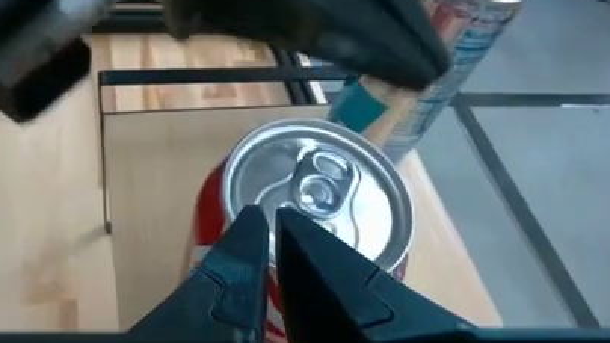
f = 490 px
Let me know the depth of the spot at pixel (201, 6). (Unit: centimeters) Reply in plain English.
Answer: The depth of the spot at pixel (201, 6) is 14.3 centimeters.
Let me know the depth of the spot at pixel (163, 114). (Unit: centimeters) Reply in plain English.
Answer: The depth of the spot at pixel (163, 114) is 29.3 centimeters.
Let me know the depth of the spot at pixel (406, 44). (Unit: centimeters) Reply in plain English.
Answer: The depth of the spot at pixel (406, 44) is 13.3 centimeters.
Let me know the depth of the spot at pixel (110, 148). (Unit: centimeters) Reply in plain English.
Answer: The depth of the spot at pixel (110, 148) is 26.9 centimeters.
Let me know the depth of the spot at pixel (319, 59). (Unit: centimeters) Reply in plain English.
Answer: The depth of the spot at pixel (319, 59) is 14.6 centimeters.
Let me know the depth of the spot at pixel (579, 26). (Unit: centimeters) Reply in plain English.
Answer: The depth of the spot at pixel (579, 26) is 262.4 centimeters.
